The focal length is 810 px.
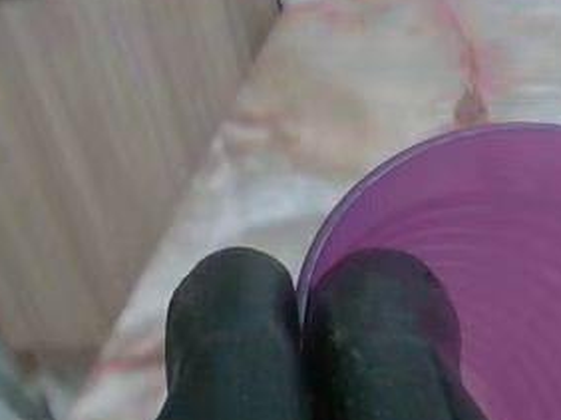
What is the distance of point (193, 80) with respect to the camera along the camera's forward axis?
102.4 centimetres

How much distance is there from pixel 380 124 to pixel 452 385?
35.2 cm

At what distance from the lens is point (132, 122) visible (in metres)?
1.079

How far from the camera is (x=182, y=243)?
0.359 m

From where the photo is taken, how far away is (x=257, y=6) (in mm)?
1038

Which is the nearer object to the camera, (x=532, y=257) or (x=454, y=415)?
(x=454, y=415)

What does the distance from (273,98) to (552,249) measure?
0.358 metres

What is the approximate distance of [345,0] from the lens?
2.006ft

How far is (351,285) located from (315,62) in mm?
434

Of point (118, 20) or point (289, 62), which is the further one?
point (118, 20)

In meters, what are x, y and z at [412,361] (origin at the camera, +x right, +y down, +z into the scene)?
(0.012, 0.014, 0.076)

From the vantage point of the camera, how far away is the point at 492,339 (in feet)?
0.452

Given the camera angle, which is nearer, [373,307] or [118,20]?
[373,307]

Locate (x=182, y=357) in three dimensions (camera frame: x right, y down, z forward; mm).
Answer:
(-10, 15, 81)

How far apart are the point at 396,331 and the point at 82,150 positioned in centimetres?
108.6

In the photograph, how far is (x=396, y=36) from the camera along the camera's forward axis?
522mm

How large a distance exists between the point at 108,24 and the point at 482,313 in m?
0.933

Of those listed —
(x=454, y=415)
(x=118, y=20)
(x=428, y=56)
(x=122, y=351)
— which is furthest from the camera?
(x=118, y=20)

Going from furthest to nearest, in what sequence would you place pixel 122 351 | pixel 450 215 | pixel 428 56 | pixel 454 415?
pixel 428 56, pixel 122 351, pixel 450 215, pixel 454 415

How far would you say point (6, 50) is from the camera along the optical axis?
1056 millimetres

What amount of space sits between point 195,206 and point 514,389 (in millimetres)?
264

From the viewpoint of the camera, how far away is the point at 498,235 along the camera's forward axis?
132 millimetres

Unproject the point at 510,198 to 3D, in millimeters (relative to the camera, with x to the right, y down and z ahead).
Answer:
(36, -2, 129)
